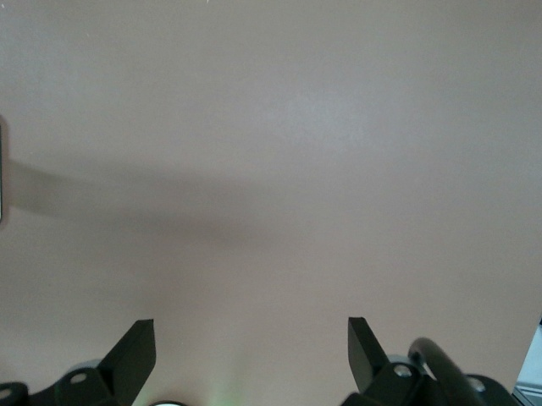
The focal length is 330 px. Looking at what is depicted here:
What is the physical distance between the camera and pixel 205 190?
58.2 centimetres

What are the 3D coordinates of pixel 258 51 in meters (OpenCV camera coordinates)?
(-0.024, -0.255, 0.542)

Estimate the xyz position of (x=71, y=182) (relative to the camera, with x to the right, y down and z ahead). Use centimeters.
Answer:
(-35.6, -3.9, 57.5)

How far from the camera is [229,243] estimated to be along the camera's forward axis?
23.58 inches

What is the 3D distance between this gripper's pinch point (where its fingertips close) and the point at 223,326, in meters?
0.50

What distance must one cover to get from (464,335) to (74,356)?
76.6 cm

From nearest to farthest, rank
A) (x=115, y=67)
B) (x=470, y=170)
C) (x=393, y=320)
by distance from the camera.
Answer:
(x=115, y=67), (x=470, y=170), (x=393, y=320)

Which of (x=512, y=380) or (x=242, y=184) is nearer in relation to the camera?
(x=242, y=184)

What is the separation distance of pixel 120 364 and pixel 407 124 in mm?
570

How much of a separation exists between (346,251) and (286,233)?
0.12 metres

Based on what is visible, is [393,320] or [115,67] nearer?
[115,67]

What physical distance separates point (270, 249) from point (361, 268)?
0.570 feet

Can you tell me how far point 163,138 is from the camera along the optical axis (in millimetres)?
564

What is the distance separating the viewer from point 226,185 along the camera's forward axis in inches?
22.86

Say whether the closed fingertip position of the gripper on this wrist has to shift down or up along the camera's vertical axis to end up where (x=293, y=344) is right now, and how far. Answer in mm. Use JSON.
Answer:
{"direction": "down", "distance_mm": 215}

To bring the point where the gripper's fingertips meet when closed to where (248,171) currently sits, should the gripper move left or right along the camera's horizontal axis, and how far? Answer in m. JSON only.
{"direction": "left", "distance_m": 0.032}

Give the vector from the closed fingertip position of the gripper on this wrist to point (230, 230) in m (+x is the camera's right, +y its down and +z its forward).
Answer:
(-0.066, -0.012, 0.431)

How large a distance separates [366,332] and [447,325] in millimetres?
617

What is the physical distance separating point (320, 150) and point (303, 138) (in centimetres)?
3.7

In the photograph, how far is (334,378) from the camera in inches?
25.68

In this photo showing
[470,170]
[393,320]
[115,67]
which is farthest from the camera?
[393,320]

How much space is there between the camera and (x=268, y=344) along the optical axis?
637 millimetres

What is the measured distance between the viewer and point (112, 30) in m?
0.53

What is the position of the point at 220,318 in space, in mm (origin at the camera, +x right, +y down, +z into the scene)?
(-100, 218, 625)

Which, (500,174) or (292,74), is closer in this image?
(292,74)

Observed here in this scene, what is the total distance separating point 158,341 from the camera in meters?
0.63

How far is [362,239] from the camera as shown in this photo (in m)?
0.60
